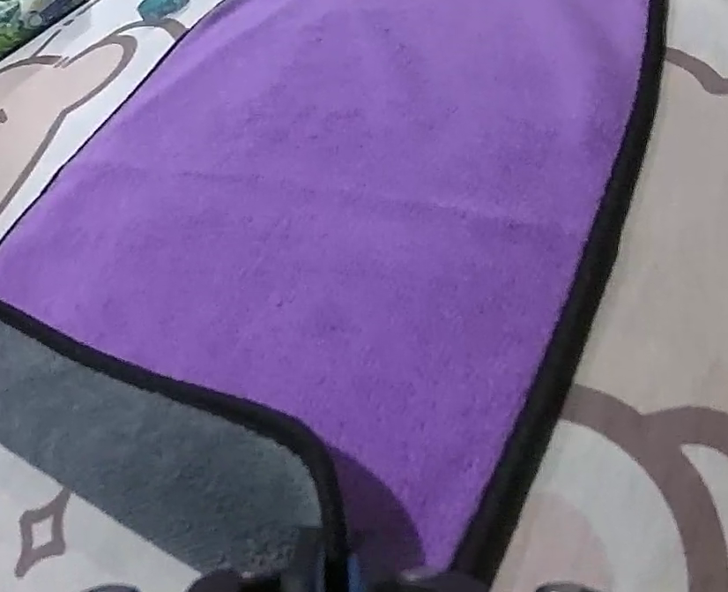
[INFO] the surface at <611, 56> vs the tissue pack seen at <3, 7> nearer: the surface at <611, 56>
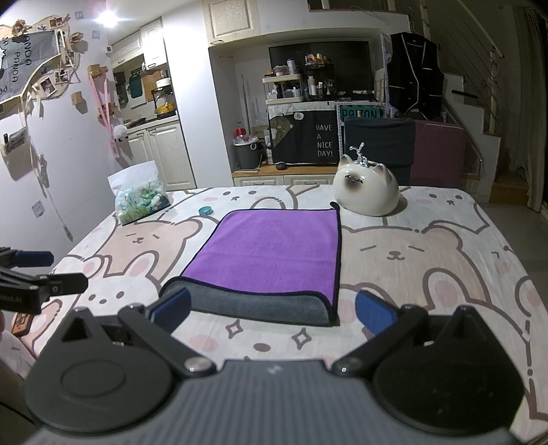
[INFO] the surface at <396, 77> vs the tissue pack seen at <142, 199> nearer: the tissue pack seen at <142, 199>
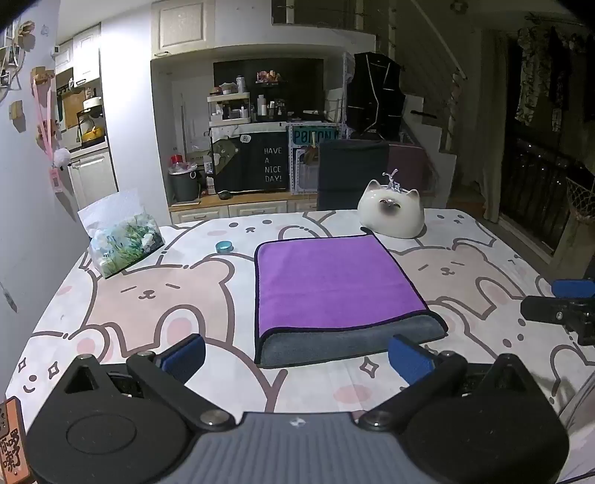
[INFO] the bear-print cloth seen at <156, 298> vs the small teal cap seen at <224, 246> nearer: the bear-print cloth
